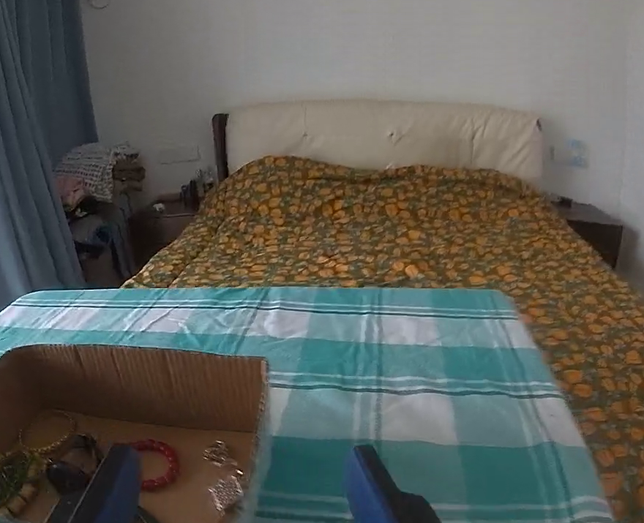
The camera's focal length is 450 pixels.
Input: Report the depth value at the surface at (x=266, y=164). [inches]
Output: 84.0 in.
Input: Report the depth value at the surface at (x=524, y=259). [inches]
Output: 61.0 in.
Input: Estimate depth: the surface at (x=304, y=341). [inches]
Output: 22.2 in.
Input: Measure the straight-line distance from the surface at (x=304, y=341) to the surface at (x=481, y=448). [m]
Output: 0.266 m.
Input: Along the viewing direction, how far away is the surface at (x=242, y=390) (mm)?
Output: 385 mm.
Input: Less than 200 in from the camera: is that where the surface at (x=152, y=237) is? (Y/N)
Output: Y.
